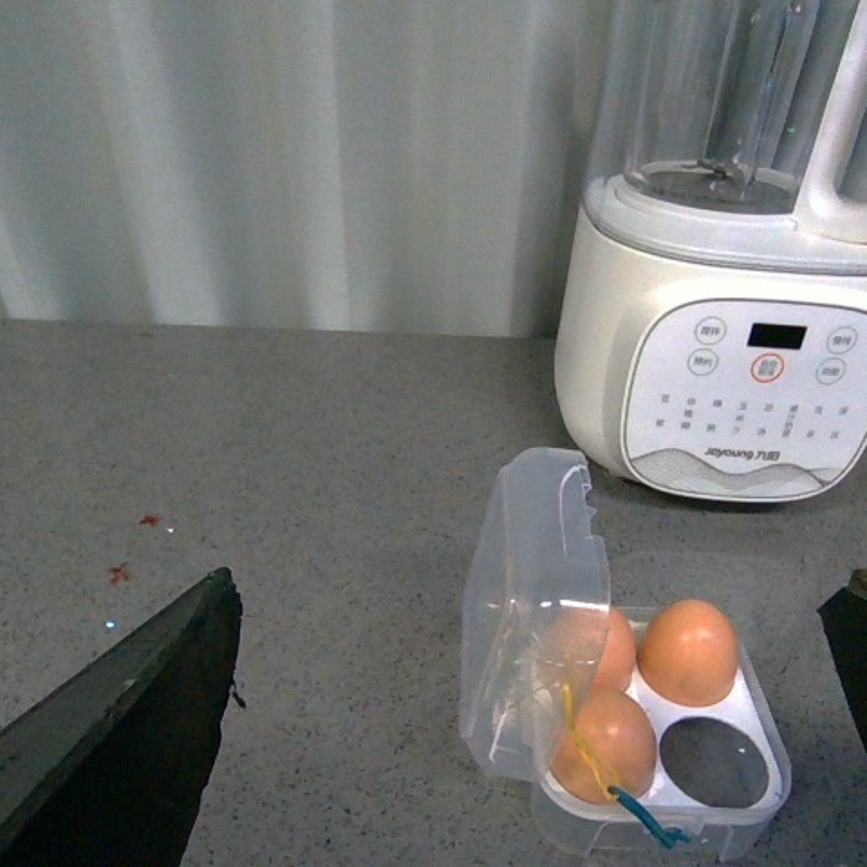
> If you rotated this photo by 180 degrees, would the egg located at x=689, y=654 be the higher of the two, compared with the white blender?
Yes.
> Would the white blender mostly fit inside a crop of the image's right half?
Yes.
